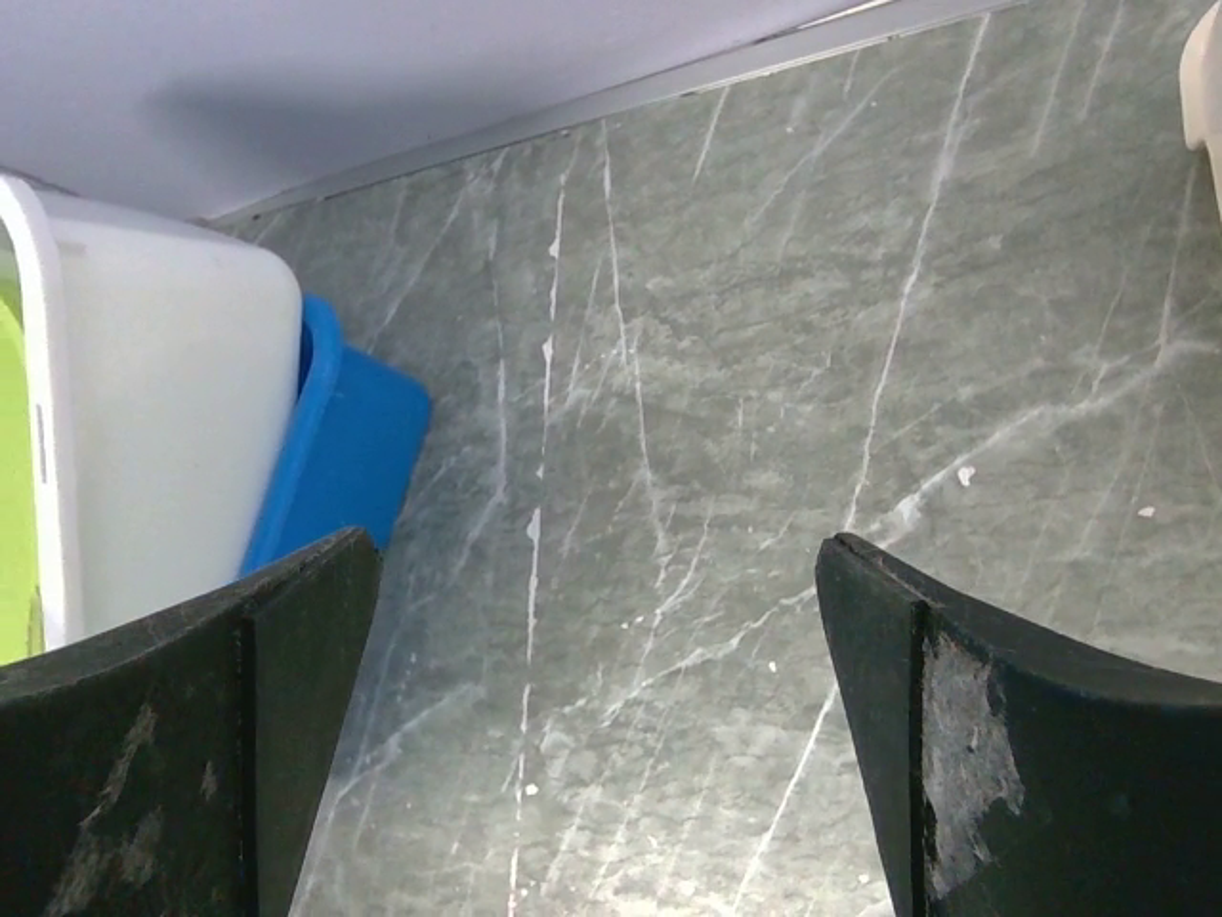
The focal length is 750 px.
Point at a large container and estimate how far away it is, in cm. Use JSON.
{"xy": [163, 323], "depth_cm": 36.2}
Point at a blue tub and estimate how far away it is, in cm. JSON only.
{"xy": [358, 425], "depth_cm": 48.4}
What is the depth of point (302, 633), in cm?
11.1
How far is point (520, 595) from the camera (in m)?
0.493
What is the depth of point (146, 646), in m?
0.082
